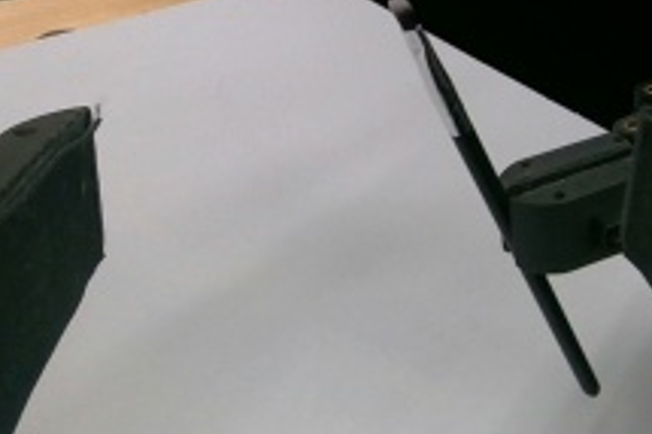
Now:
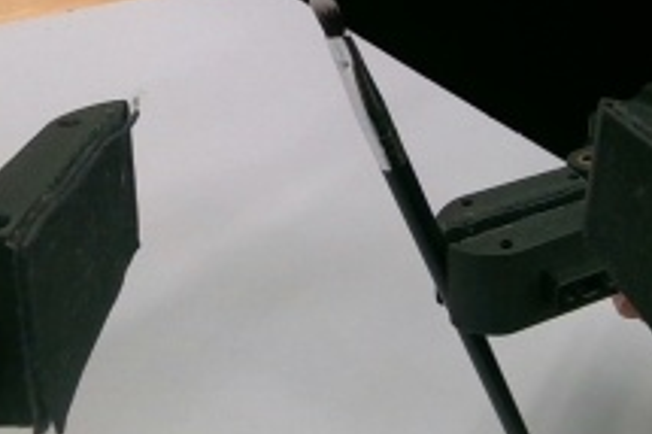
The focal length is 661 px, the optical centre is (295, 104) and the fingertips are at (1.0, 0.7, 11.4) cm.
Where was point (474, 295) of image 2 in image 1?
[534, 241]
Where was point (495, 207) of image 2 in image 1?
[550, 167]
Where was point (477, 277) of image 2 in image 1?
[536, 225]
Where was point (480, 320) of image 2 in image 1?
[541, 261]
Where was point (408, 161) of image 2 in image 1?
[472, 128]
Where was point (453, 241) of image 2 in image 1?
[514, 195]
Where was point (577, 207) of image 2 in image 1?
[621, 164]
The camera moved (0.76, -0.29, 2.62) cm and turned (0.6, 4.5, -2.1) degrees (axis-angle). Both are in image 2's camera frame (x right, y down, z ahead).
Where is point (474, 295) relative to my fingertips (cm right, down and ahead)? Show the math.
Same point in image 1: (534, 241)
Lens distortion: small
With the camera's turn undone = (534, 241) rotated by (-0.6, -4.5, 2.1) degrees = (472, 252)
Parallax in y = 252 - 295 = -43 px
Pixels from centre = 252 - 104 = 148 px
Depth = (focal length * move down - pixels from centre * move ahead) / parallax = (661 * (-0.29) - 148 * 2.62) / (-43) = (-191.69 - 387.76) / (-43) = -579.45 / (-43) = 13.5 cm
Right of the camera = (x - centre x) * depth / focal length = (474 - 295) * 13.5 / 661 = 3.7 cm
Down from the camera = (y - centre y) * depth / focal length = (295 - 104) * 13.5 / 661 = 3.9 cm
Offset = (right, down, depth) - fingertips = (3.7, 3.9, 13.5) - (1.0, 0.7, 11.4) = (2.7, 3.2, 2.1) cm
Between the fingers? no
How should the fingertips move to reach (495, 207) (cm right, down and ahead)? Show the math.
Same point in image 1: (550, 167)
Lens distortion: small
With the camera's turn undone = (550, 167) rotated by (-0.6, -4.5, 2.1) degrees = (490, 180)
Parallax in y = 180 - 207 = -27 px
Pixels from centre = 180 - 104 = 76 px
Depth = (focal length * move down - pixels from centre * move ahead) / parallax = (661 * (-0.29) - 76 * 2.62) / (-27) = (-191.69 - 199.12) / (-27) = -390.81 / (-27) = 14.5 cm
Right of the camera = (x - centre x) * depth / focal length = (495 - 295) * 14.5 / 661 = 4.4 cm
Down from the camera = (y - centre y) * depth / focal length = (207 - 104) * 14.5 / 661 = 2.3 cm
Offset = (right, down, depth) - fingertips = (4.4, 2.3, 14.5) - (1.0, 0.7, 11.4) = (3.4, 1.6, 3.1) cm
Between the fingers? no
